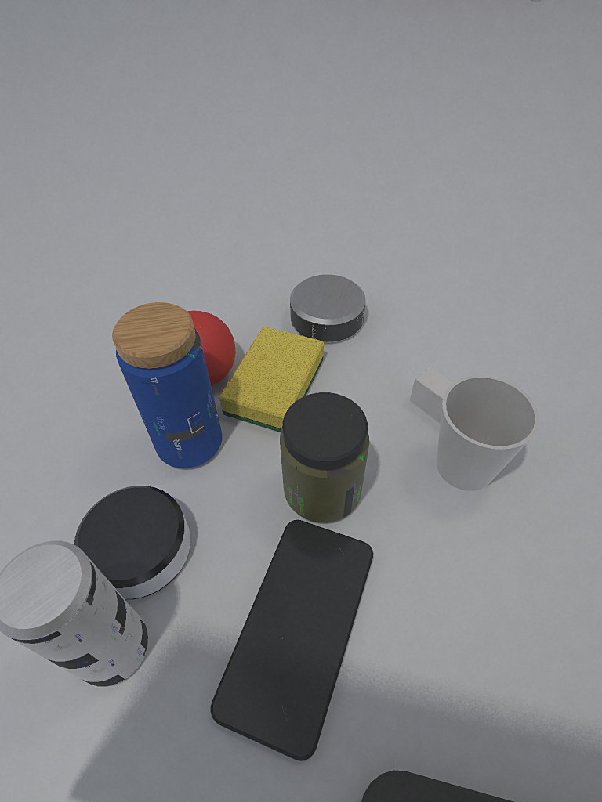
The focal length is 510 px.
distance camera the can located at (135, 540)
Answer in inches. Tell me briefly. Somewhere near 15 inches.
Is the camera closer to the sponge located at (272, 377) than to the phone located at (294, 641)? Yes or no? no
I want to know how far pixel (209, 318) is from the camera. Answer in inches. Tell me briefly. I'd say 20 inches.
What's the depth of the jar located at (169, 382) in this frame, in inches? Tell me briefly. The camera is 15 inches from the jar located at (169, 382).
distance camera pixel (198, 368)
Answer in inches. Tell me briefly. It's about 15 inches away.
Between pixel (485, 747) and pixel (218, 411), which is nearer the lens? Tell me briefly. Going with pixel (485, 747).
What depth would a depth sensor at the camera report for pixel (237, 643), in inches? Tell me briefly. I'd say 15 inches.
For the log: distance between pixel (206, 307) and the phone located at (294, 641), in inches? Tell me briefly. Close to 15 inches.
